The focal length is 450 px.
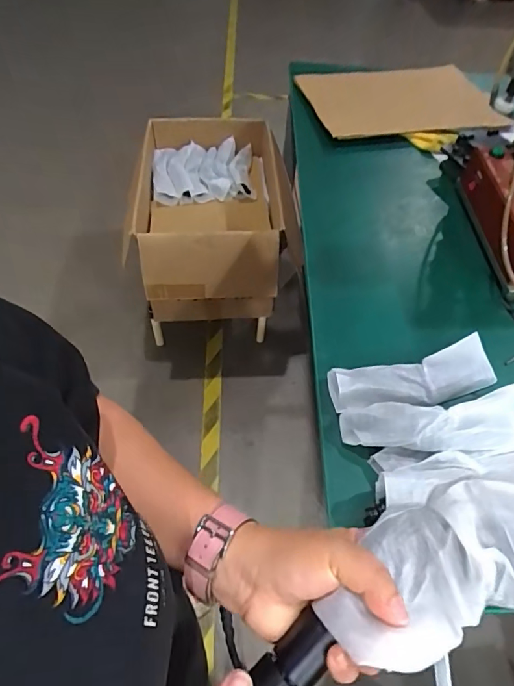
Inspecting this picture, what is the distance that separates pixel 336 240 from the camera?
0.967m

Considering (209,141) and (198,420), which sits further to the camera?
(209,141)

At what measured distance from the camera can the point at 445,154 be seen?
1.094 meters

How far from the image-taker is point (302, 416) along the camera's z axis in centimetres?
141.8

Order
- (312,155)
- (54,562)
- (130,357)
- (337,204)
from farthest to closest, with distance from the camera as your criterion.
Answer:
(130,357) → (312,155) → (337,204) → (54,562)

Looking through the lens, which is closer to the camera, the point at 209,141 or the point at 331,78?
the point at 331,78

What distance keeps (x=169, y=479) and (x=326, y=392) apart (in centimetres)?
43.9

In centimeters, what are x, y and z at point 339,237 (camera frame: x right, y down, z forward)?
(17.8, -22.9, 97.3)

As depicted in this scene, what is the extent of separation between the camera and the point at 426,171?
1.072 meters

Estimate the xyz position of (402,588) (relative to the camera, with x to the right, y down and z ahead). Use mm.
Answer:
(88, 149, 271)

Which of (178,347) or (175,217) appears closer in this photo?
(175,217)

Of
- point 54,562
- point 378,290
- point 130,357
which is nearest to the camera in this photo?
point 54,562

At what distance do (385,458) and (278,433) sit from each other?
79.1cm

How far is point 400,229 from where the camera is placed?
0.978 metres

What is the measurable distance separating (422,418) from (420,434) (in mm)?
24

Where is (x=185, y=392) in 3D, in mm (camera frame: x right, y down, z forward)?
(-241, 168, 1517)

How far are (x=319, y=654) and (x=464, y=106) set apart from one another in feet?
5.005

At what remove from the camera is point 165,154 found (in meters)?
1.509

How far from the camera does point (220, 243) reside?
3.836 feet

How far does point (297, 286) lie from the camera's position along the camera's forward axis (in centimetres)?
172.4

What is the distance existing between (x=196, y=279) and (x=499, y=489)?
1.003m

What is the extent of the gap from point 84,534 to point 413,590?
19.5cm

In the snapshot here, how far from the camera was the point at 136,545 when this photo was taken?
228 mm
